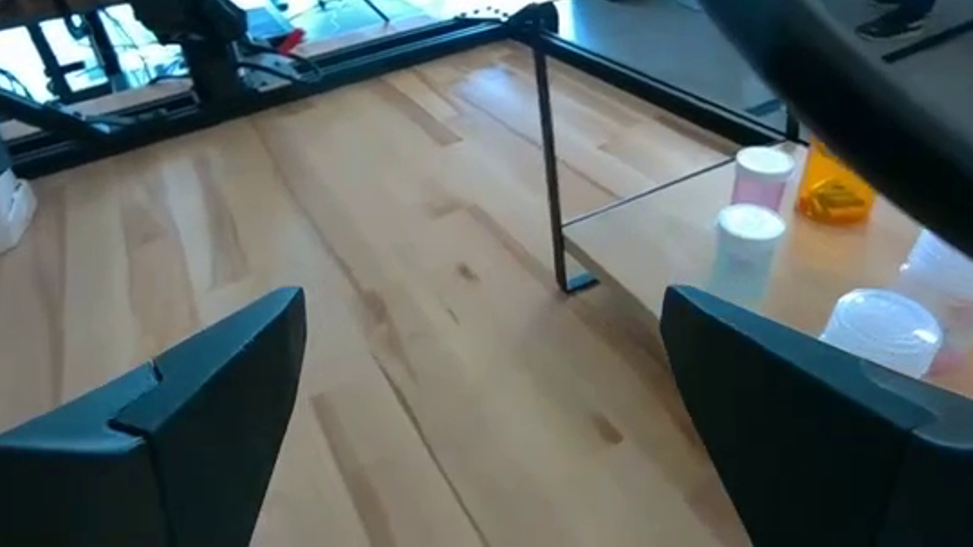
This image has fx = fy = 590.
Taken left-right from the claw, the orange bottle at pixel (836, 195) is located twenty-two centimetres to the right.
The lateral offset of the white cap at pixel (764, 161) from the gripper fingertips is fifteen centimetres to the right.
